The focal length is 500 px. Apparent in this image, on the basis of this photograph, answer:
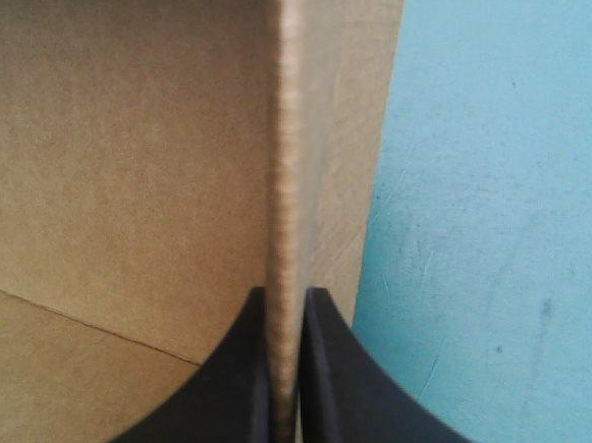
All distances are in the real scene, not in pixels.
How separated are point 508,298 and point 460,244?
4.2 centimetres

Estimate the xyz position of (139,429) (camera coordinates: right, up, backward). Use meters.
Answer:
(-0.020, -0.027, -0.067)

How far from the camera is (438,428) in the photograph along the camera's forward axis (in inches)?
2.75

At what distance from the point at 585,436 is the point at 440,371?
83 millimetres

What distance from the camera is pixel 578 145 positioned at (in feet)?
1.066

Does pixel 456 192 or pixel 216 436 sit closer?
pixel 216 436

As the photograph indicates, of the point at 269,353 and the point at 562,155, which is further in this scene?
the point at 562,155

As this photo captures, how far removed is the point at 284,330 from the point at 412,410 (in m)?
0.030

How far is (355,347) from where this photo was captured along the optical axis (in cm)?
9.3

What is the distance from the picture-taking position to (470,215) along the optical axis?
1.079 feet

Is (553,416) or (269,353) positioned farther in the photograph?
(553,416)

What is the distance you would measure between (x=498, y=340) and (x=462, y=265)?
48 millimetres

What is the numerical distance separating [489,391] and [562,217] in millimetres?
115

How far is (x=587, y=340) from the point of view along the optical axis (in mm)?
305

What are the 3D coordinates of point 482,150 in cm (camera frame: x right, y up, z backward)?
(12.3, 4.7, -33.5)

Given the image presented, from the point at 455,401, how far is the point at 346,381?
0.260 m

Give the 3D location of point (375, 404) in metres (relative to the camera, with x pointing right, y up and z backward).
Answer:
(0.011, -0.026, -0.075)

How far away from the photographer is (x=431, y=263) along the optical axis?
1.076ft

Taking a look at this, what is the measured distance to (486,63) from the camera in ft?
1.129

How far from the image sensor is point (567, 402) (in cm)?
30.1

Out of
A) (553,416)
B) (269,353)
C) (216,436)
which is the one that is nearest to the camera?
(216,436)

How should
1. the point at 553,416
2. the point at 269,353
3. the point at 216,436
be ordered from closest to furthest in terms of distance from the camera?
1. the point at 216,436
2. the point at 269,353
3. the point at 553,416

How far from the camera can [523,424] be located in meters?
0.303
